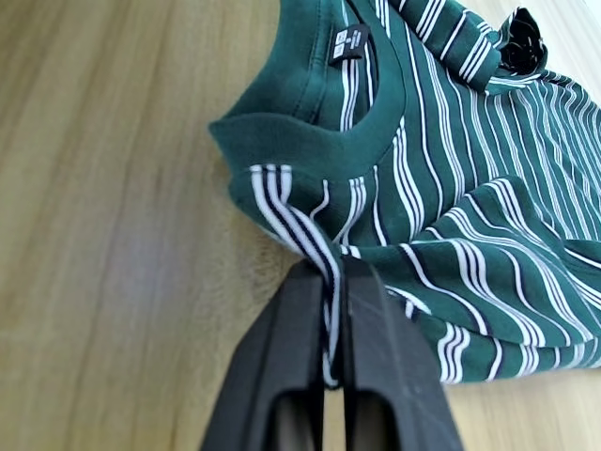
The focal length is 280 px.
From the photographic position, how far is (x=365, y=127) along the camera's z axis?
13.7 cm

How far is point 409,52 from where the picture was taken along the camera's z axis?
18.2 cm

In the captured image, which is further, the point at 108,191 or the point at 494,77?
the point at 494,77

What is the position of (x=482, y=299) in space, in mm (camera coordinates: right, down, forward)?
(79, 26, 130)

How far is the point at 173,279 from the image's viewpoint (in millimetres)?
99

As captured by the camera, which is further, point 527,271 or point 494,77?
point 494,77

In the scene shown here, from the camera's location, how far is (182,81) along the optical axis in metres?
0.12

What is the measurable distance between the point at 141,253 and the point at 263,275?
0.138ft

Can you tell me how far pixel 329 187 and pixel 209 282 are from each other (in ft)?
0.19

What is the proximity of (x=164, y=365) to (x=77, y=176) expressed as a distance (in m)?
0.07

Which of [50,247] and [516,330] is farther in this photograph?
[516,330]

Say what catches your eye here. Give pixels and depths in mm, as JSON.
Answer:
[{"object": "small tag", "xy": [347, 42], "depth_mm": 148}]

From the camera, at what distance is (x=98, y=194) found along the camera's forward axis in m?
0.09

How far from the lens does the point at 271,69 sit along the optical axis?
13.0cm

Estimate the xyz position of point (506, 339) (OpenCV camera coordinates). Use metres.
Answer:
(0.090, 0.044, 0.129)

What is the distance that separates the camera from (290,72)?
13.0 cm

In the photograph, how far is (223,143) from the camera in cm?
11.3

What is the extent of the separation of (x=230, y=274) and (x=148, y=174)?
0.154 ft
